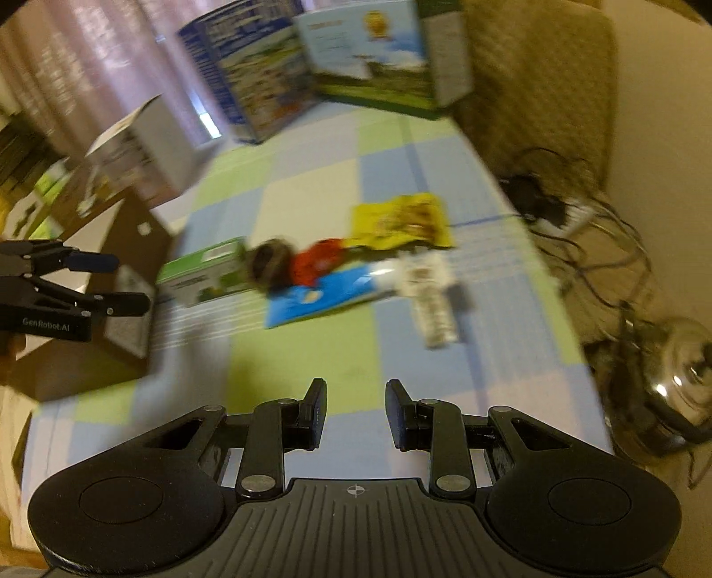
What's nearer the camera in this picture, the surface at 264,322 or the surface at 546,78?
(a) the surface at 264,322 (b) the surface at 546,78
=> (a) the surface at 264,322
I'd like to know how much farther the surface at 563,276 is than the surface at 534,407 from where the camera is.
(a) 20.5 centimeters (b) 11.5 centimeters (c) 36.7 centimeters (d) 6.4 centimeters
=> (c) 36.7 centimeters
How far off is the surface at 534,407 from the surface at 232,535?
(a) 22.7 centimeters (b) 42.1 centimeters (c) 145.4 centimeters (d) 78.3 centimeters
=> (a) 22.7 centimeters
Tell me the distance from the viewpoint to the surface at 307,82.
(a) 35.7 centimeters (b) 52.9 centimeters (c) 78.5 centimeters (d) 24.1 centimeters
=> (b) 52.9 centimeters
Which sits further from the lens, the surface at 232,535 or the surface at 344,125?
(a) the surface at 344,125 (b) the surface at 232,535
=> (a) the surface at 344,125
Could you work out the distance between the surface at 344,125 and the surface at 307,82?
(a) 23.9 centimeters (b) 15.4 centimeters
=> (b) 15.4 centimeters
